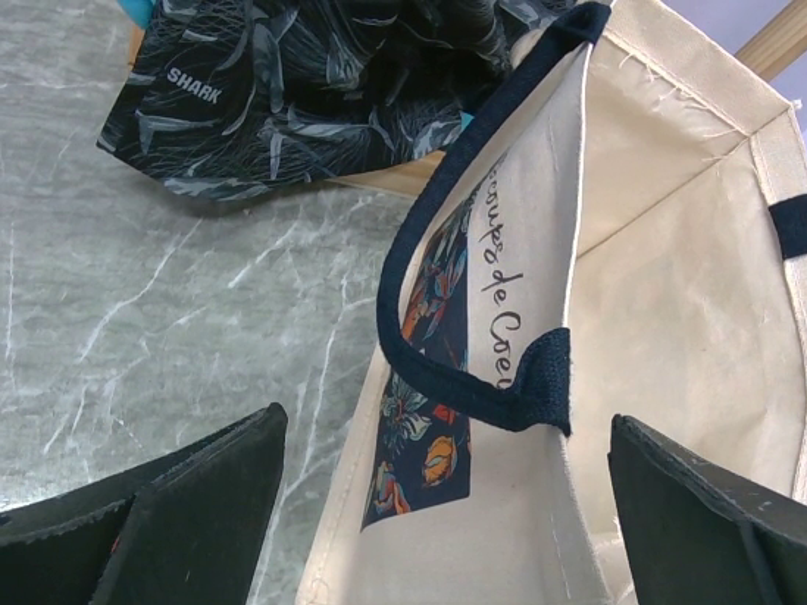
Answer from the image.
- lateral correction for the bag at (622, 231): right
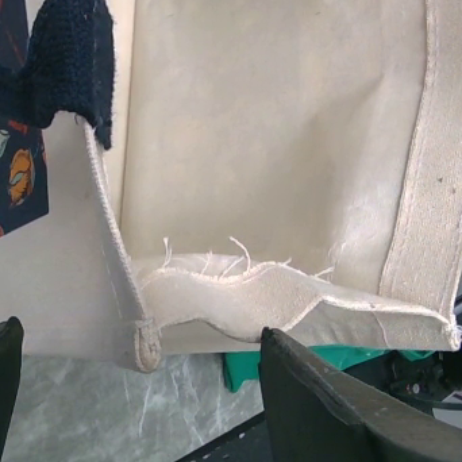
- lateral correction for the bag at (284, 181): right
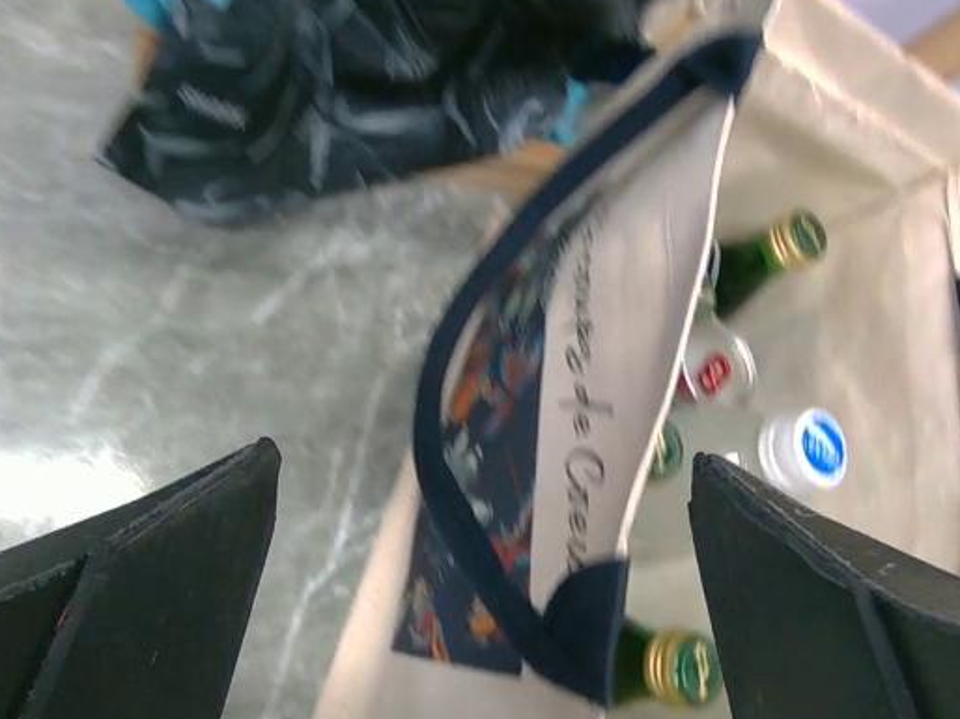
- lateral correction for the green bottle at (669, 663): right
